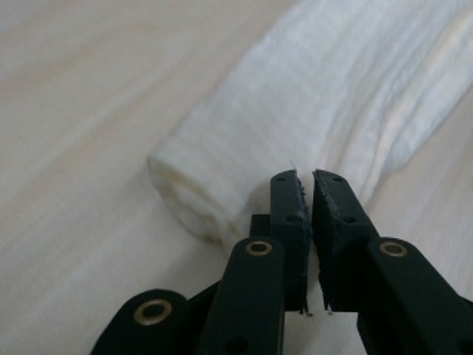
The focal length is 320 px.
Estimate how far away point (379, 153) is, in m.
0.134
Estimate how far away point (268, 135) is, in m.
0.124
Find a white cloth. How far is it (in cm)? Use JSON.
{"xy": [339, 92], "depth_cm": 14.5}
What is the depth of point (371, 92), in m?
0.147
